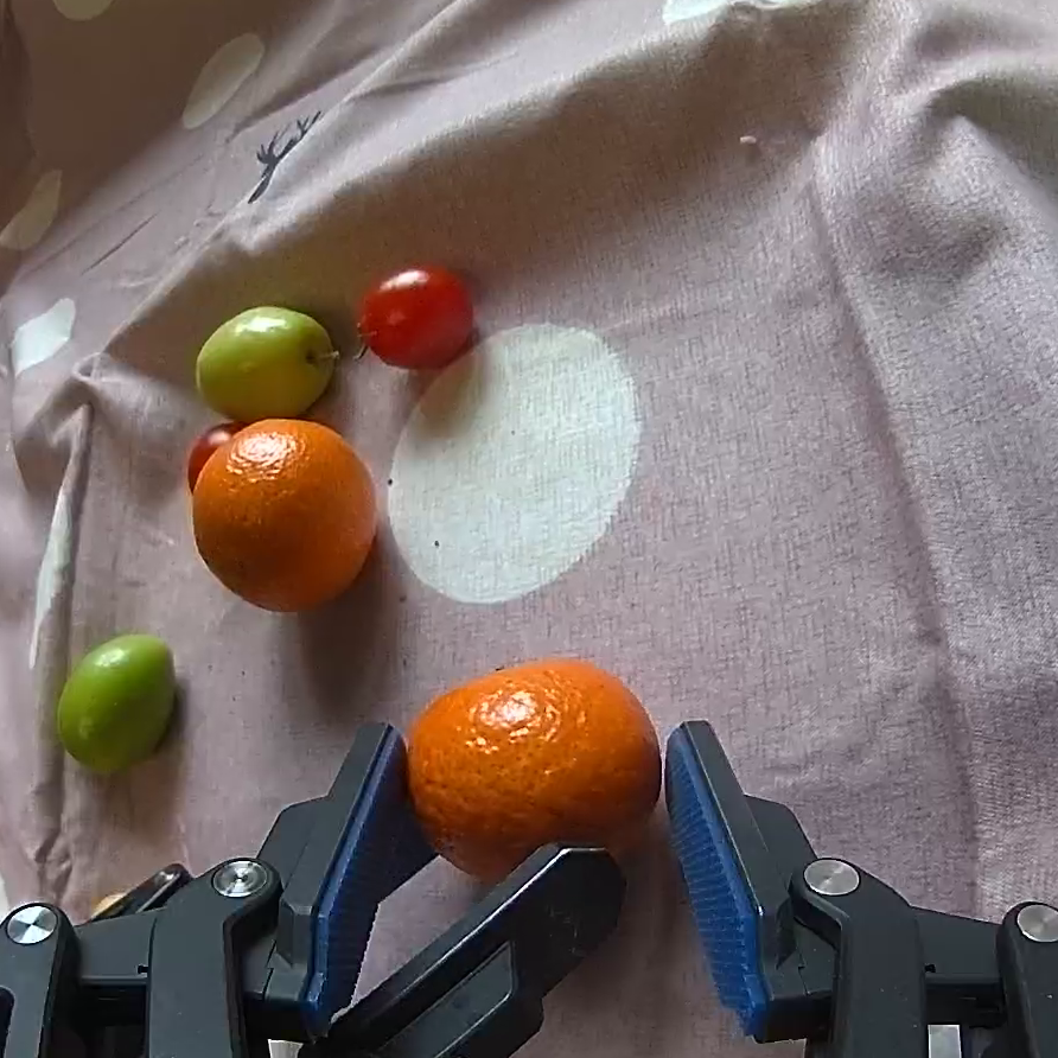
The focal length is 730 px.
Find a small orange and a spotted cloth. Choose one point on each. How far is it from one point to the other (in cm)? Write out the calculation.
Small orange: at (534, 762), depth ≈ 10.2 cm
Spotted cloth: at (903, 450), depth ≈ 11.0 cm
Difference across the image ≈ 7.7 cm
Depth difference = 11.0 − 10.2 = 0.8 cm
Distance = √(difference across the image² + depth difference²) = √(7.7² + 0.8²) = 7.7 cm
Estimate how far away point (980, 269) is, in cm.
10.2
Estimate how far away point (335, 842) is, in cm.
8.4
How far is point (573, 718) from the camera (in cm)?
10.6
